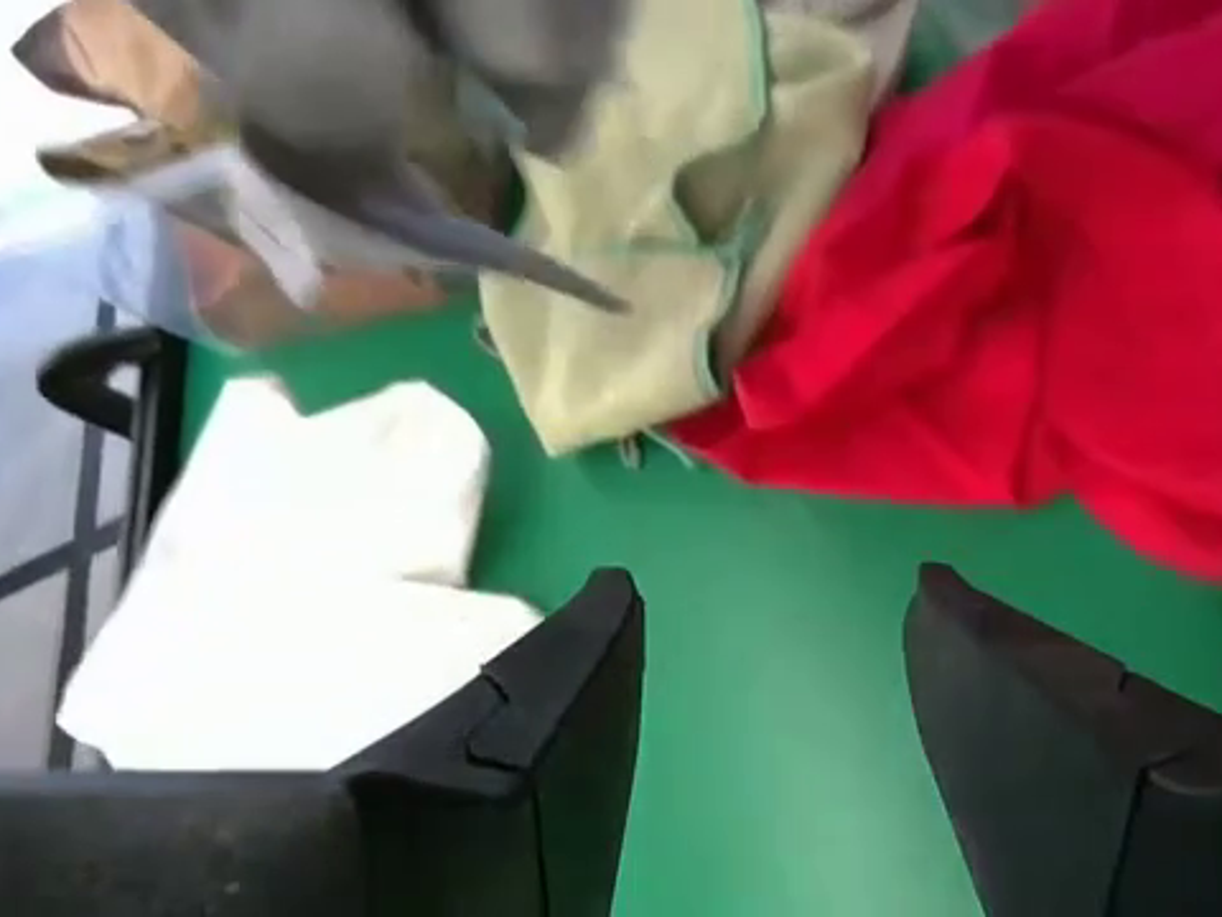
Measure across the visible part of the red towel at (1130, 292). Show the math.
Actual size ~ 12.7 cm
Opposite edges: (1085, 503), (1161, 149)
Size in pixels = sqrt((1161 - 1085)**2 + (503 - 149)**2) = 362 px
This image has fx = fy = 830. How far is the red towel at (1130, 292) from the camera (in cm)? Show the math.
Depth = focal length * actual size / size in pixels = 830 * 12.7 / 362 = 29.1 cm
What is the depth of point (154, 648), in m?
0.385
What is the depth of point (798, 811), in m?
0.308
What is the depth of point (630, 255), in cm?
37.8
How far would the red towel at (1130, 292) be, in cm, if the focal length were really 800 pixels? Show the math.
Depth = focal length * actual size / size in pixels = 800 * 12.7 / 362 = 28.1 cm
